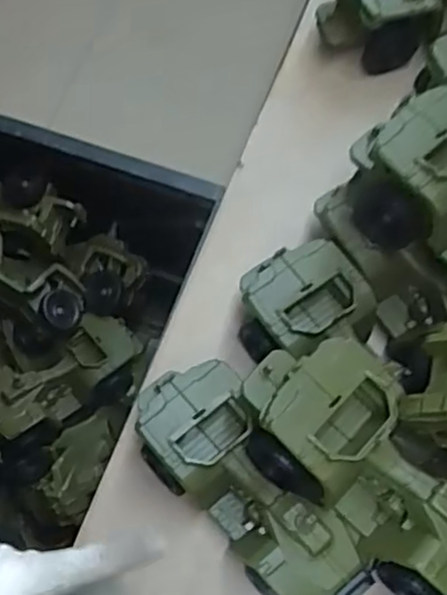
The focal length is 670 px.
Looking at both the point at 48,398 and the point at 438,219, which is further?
the point at 48,398

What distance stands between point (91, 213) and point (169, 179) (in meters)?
0.091

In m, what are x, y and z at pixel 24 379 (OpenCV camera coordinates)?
(-0.201, 0.081, 0.656)

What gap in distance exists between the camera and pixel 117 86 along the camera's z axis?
1.868 m

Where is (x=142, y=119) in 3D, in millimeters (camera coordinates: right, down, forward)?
(-233, -468, 1944)

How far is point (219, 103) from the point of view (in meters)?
1.946

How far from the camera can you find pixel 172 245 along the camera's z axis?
0.812 meters

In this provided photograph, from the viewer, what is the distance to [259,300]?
1.624 ft

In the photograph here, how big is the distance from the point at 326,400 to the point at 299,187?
0.833ft

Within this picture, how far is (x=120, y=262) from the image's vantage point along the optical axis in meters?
0.724

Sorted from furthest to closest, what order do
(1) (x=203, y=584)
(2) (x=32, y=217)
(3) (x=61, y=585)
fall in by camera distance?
1. (2) (x=32, y=217)
2. (1) (x=203, y=584)
3. (3) (x=61, y=585)

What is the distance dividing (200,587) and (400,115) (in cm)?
34.8

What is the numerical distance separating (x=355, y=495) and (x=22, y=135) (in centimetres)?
45.8

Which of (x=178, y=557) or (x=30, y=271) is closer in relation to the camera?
(x=178, y=557)

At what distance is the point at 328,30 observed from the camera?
2.169 feet

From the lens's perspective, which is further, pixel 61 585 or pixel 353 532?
pixel 353 532

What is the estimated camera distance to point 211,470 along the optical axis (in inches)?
17.25

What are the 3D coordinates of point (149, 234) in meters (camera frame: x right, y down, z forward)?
(-0.088, -0.068, 0.797)

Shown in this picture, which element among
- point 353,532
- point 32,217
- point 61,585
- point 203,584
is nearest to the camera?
point 61,585

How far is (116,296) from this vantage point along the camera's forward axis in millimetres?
728

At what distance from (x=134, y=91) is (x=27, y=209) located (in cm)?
128.1

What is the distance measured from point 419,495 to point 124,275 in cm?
41.6

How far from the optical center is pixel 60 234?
686 millimetres
